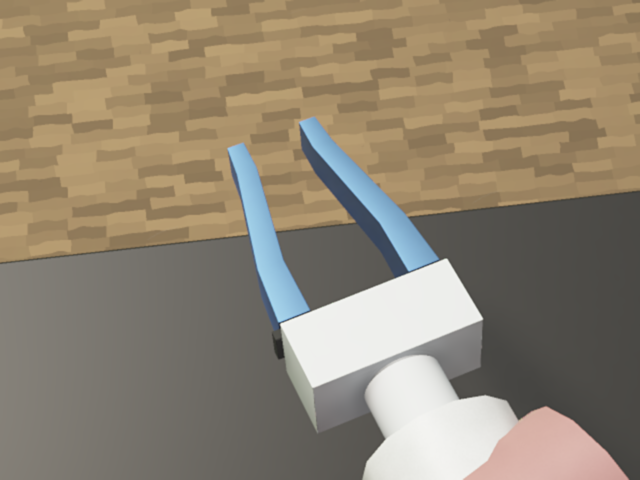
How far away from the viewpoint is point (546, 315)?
3.494 ft

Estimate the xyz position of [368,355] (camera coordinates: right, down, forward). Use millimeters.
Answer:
(23, 56, 780)

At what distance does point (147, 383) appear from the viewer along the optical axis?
1.040 meters

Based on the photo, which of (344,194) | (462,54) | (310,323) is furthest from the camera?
(462,54)

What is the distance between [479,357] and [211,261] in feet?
0.994

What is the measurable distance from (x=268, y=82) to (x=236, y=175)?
44.05 inches

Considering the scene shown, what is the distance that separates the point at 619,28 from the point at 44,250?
0.761m

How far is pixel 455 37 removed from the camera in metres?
2.005

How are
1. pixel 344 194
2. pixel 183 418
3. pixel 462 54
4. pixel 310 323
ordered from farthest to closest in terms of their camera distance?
pixel 462 54
pixel 183 418
pixel 344 194
pixel 310 323

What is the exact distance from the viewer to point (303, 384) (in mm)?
793

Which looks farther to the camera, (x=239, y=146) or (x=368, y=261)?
(x=368, y=261)

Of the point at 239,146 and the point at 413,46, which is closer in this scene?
the point at 239,146

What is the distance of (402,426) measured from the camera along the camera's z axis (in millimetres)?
765

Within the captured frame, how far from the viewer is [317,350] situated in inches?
30.83

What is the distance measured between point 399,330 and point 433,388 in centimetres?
3.5

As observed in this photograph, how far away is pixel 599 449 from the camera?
707 millimetres

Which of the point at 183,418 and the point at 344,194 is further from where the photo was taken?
the point at 183,418

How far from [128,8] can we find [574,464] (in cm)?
140.6

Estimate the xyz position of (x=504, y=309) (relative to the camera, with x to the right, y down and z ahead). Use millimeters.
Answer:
(122, 46, 1066)

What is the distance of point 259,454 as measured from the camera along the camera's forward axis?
1.024 metres

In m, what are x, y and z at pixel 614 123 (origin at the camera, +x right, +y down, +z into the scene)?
(0.359, -0.142, 1.963)

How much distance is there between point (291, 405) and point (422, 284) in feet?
0.848

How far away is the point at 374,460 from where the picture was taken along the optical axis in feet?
2.459
